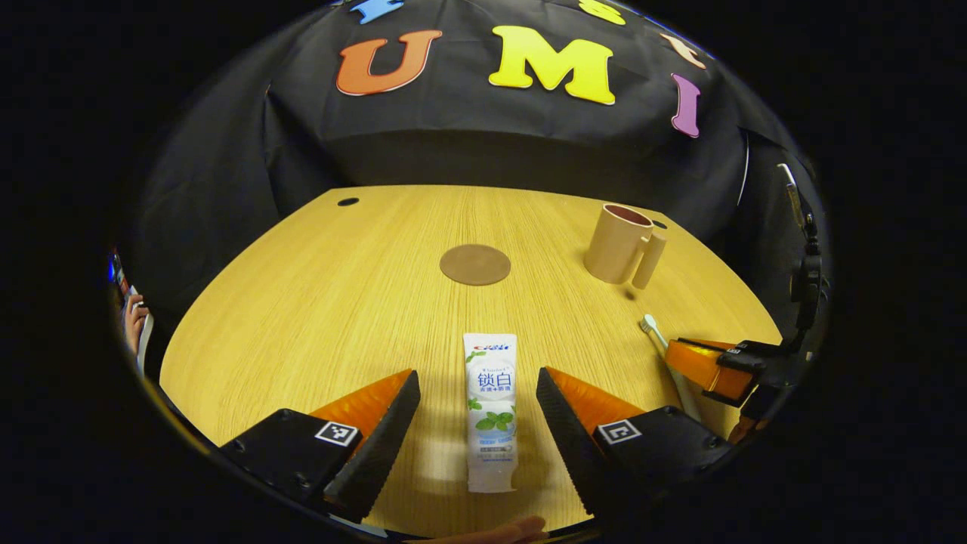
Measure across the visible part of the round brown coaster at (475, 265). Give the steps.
Real size ≈ 9.2 cm
Edges: (439, 264), (511, 264)
Size in the image = 511 - 439 = 72 px
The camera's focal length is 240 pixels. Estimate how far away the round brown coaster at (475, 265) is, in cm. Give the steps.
Depth = focal length * real size / size in the image = 240 * 9.2 / 72 = 30.7 cm
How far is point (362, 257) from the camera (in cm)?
30.5
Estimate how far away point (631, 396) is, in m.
0.159
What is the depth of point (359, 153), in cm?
50.0
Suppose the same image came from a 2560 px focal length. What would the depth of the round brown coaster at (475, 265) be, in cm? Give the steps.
Depth = focal length * real size / size in the image = 2560 * 9.2 / 72 = 327.1 cm
